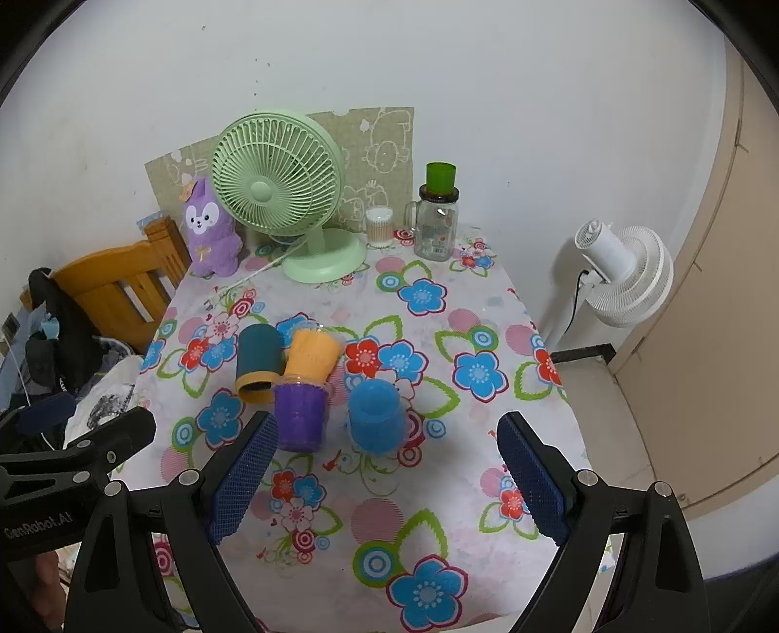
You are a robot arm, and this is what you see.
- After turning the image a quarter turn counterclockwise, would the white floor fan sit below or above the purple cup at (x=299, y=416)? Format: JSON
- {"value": "above"}
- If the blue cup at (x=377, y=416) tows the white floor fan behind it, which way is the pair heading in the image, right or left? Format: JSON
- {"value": "left"}
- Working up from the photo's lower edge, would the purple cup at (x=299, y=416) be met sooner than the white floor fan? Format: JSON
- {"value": "yes"}
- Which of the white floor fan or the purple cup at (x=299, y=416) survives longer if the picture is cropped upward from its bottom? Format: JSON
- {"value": "the white floor fan"}
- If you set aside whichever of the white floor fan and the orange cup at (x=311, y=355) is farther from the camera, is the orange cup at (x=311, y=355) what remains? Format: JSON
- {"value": "yes"}
